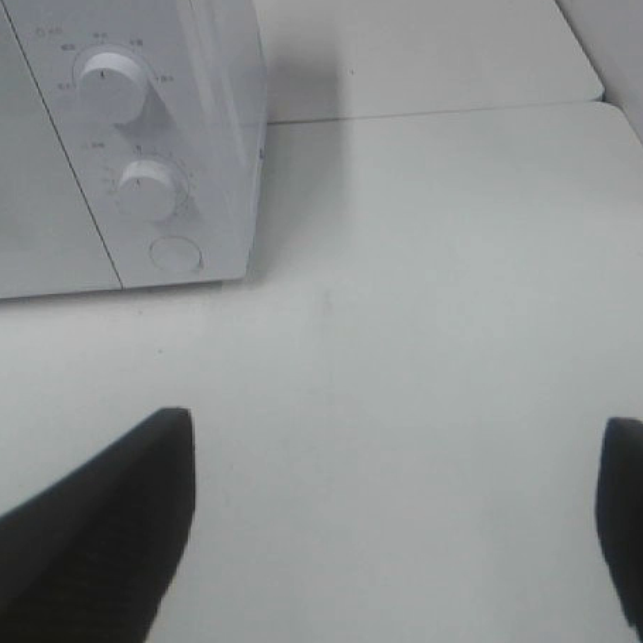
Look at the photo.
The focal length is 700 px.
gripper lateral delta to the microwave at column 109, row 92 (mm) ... left: 160
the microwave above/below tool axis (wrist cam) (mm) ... up: 26
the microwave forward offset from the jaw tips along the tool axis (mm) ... 316
